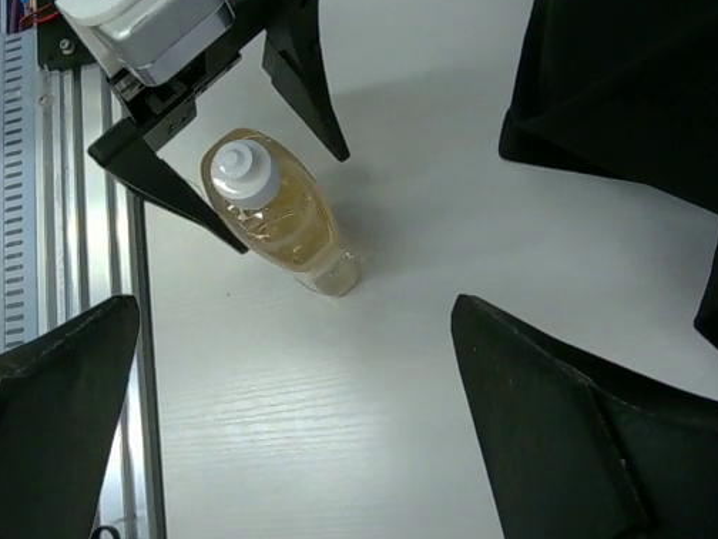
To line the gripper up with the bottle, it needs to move 1.6 centimetres to the left.
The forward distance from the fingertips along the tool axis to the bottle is 10.0 centimetres.
